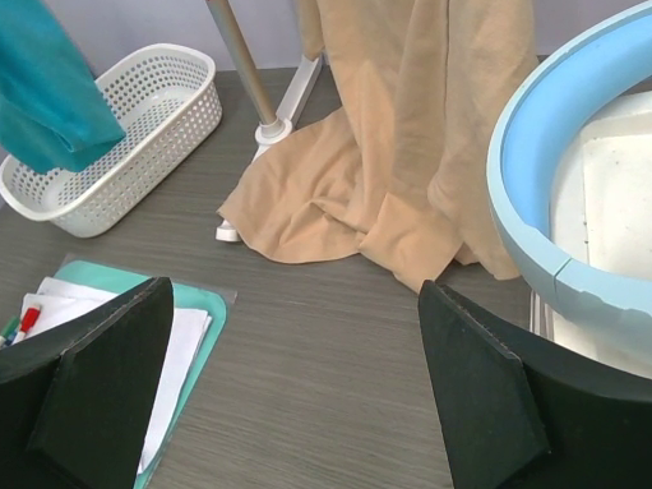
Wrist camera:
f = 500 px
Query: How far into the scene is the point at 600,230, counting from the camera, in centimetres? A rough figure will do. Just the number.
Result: 24
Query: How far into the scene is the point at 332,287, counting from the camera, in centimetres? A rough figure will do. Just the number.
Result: 55
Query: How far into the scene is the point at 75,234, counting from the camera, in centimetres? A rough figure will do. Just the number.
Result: 70
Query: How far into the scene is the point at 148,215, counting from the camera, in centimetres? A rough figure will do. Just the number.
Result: 71
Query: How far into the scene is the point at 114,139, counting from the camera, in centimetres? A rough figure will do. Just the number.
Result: 64
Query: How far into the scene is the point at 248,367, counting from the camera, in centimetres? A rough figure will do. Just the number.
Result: 52
